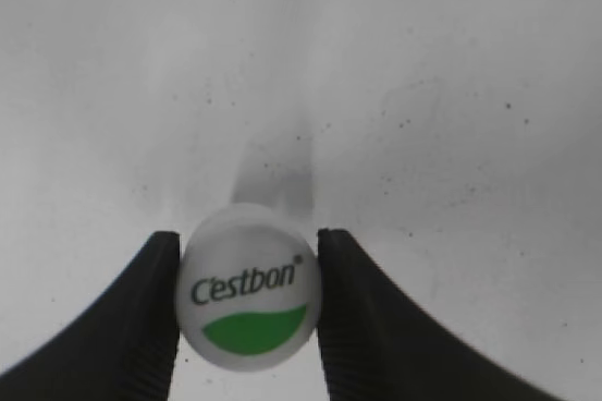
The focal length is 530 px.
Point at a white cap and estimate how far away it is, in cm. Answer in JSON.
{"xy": [248, 290], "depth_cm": 10.4}
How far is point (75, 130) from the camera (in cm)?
12.0
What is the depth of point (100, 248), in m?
0.127
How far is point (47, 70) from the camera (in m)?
0.116
